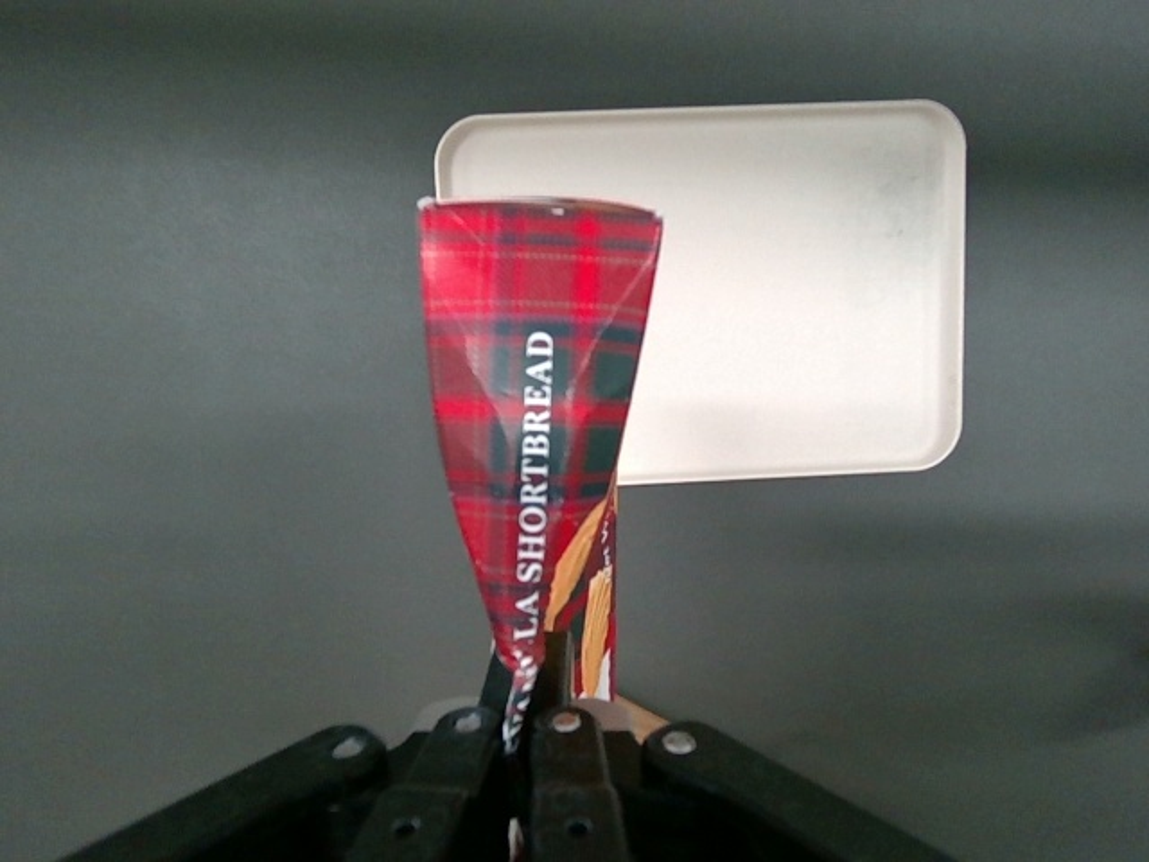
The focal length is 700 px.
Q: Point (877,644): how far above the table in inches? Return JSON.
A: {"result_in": 0.0}
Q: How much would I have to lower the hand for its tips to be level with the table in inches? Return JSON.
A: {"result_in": 14.0}
